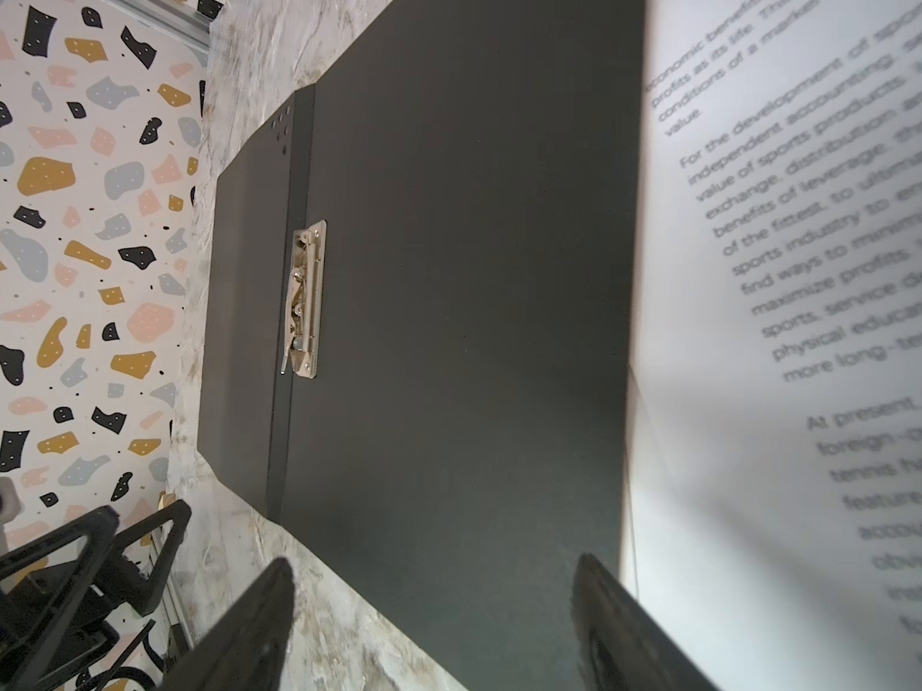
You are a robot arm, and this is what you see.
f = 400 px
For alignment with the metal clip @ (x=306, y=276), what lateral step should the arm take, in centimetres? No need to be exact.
8 cm to the left, more or less.
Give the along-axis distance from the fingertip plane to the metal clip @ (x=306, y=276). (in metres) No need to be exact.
0.21 m along the approach axis.
